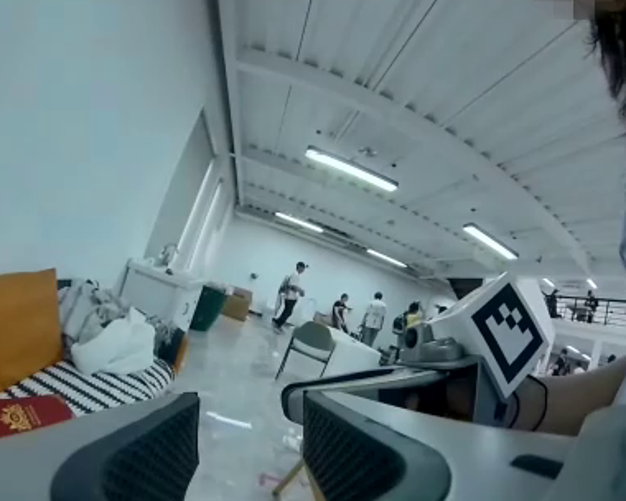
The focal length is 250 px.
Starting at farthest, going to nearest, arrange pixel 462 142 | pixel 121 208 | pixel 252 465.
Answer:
pixel 462 142
pixel 121 208
pixel 252 465

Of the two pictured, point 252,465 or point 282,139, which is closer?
point 252,465

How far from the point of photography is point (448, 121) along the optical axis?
2129mm

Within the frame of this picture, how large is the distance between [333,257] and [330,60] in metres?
3.52

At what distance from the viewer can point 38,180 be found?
0.55 meters

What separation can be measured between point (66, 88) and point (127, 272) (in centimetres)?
130.3

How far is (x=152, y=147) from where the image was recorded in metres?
1.39

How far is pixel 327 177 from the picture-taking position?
3976mm

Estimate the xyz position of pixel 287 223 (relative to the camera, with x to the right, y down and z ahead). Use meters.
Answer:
(-0.485, -0.534, 4.844)

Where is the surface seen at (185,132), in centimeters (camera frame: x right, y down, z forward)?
(-104.0, -104.8, 185.3)

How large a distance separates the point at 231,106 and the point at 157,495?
3.12 meters

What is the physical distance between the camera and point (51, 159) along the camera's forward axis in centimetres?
59.1

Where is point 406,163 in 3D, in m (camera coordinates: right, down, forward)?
(1.158, -1.056, 3.042)

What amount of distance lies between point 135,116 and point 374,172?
2479mm

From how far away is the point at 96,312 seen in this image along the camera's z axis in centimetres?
85.4

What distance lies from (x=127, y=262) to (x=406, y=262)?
4940 mm

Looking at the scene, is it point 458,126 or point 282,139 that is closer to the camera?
point 458,126

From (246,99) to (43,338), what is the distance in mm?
2954

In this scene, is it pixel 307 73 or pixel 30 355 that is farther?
pixel 307 73

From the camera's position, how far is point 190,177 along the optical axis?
2735mm

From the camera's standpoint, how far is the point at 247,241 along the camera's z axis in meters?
4.61

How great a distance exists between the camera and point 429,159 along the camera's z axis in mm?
2792

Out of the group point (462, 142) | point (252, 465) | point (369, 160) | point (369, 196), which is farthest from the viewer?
point (369, 196)
